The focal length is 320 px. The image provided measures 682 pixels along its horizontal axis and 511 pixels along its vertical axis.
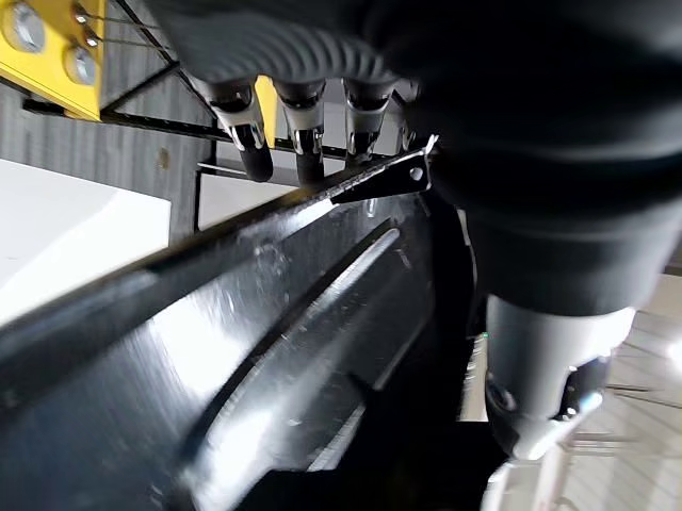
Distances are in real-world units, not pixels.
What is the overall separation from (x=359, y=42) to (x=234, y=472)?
0.135 m

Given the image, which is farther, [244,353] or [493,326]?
[244,353]

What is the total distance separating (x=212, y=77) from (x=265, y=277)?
0.066m

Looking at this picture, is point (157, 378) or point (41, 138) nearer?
point (157, 378)

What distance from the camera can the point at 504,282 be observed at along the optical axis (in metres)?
0.067

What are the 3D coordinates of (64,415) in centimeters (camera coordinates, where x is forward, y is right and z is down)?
(9.2, -8.3, 4.5)

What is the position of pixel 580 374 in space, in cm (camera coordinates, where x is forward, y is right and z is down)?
(7.2, 5.1, 2.5)

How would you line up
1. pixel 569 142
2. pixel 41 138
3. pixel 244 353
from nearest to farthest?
pixel 569 142
pixel 244 353
pixel 41 138

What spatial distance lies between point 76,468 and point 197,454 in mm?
34

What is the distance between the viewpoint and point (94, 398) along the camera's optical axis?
0.092m

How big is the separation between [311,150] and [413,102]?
3.72 inches

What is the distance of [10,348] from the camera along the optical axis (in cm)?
7.2

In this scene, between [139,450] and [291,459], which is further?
[291,459]

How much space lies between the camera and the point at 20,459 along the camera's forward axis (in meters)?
0.087

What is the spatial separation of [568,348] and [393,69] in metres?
0.067

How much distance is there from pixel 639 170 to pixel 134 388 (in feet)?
0.410

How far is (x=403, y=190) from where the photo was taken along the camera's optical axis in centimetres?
13.7

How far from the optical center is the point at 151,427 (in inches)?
3.72

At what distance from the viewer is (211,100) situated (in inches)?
4.23

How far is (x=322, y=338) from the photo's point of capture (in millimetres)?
146

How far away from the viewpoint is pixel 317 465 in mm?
143

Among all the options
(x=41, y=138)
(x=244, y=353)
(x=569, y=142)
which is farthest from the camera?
(x=41, y=138)

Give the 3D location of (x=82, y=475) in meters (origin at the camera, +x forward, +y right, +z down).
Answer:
(0.087, -0.074, 0.059)
